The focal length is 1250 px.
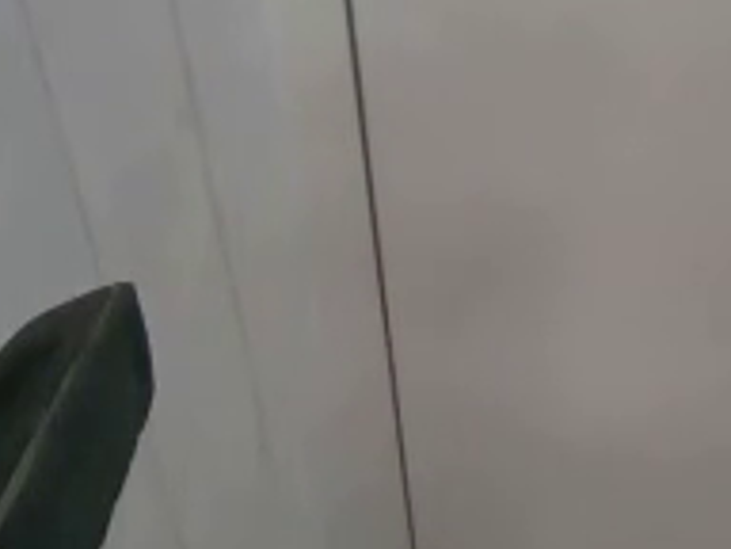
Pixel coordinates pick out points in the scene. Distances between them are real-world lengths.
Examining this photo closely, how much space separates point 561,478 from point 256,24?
27.7 centimetres

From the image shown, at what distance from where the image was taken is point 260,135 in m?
0.453

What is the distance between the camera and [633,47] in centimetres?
46.7

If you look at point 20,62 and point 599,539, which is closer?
point 20,62

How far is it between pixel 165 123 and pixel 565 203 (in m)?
0.206

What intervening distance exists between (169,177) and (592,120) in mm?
194

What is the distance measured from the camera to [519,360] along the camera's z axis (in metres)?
0.562

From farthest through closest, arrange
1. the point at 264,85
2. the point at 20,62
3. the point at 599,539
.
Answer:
the point at 599,539 > the point at 264,85 > the point at 20,62

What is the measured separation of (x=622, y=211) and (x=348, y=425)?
172 millimetres

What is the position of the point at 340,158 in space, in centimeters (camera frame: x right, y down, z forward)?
(-0.8, -4.6, 50.4)

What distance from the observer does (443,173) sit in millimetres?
505

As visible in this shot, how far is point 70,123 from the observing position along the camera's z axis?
29.4cm

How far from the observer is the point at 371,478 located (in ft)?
2.016

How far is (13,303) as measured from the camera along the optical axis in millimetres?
267

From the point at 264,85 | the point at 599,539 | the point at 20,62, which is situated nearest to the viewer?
the point at 20,62

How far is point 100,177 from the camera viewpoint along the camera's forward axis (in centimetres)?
31.2

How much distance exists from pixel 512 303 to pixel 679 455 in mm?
127

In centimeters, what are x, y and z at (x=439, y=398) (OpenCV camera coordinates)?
(3.6, 5.8, 58.1)

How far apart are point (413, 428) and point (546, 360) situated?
76 mm

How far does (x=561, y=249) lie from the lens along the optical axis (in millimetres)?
524

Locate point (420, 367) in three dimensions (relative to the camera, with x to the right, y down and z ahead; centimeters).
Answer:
(2.7, 4.3, 57.0)

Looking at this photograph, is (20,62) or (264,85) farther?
(264,85)
